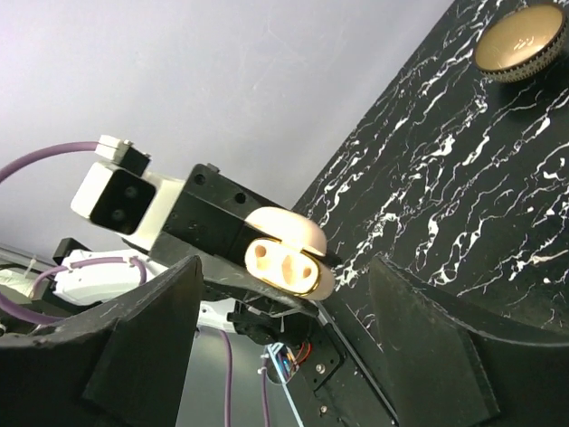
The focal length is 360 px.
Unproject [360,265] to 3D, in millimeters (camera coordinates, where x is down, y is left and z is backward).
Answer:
(84, -123, -574)

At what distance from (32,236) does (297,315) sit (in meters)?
0.556

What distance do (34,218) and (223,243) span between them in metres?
0.620

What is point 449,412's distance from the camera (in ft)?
0.245

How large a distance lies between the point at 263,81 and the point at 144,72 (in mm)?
218

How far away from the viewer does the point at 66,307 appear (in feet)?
1.471

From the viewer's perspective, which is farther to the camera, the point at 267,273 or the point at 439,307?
the point at 267,273

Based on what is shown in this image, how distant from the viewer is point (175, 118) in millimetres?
672

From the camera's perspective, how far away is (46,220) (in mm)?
696

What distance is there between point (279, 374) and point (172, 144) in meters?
0.467

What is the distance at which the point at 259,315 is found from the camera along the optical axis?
49.1 cm

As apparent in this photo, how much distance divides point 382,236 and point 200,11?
1.600ft

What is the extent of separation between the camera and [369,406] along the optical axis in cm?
45.0

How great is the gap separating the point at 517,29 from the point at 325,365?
1.824 ft

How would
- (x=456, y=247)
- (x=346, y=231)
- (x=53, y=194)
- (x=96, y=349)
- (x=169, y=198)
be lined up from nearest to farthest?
1. (x=96, y=349)
2. (x=169, y=198)
3. (x=456, y=247)
4. (x=346, y=231)
5. (x=53, y=194)

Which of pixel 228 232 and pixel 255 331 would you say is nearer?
pixel 228 232

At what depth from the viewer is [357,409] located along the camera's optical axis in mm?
459

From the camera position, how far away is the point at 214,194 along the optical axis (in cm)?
24.1

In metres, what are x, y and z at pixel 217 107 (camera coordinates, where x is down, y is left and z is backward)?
(-0.205, 0.129, -0.686)

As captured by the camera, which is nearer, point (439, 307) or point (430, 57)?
point (439, 307)

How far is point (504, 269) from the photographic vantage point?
410mm

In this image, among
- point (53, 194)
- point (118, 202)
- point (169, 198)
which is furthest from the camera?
point (53, 194)

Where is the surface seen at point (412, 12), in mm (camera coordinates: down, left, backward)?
(-416, -265, -727)
